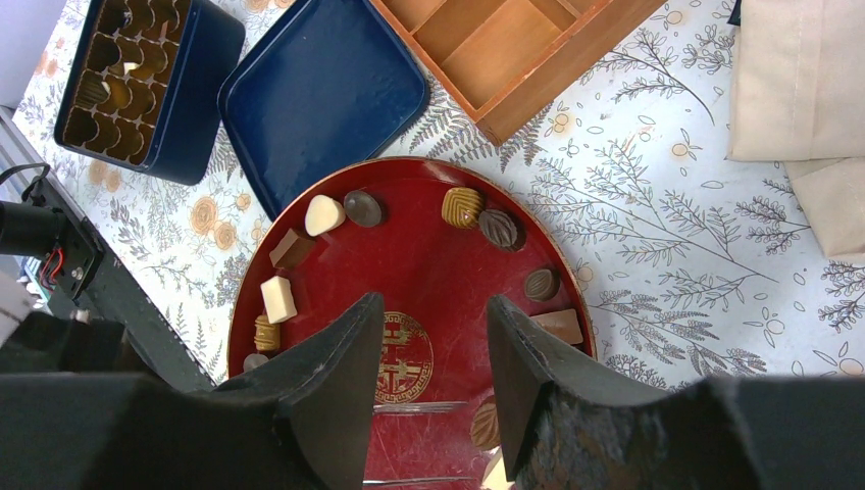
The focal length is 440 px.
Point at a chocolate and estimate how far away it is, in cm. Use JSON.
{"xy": [542, 281], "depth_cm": 28.5}
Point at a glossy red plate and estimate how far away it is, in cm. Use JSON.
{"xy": [427, 262], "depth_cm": 33.4}
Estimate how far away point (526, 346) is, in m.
0.094
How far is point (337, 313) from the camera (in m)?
0.364
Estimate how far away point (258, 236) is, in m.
0.416
